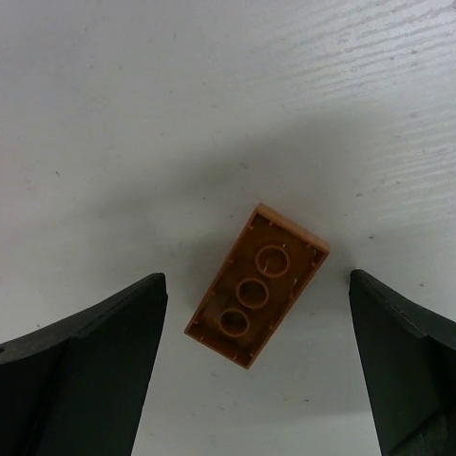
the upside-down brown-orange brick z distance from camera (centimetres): 14.9
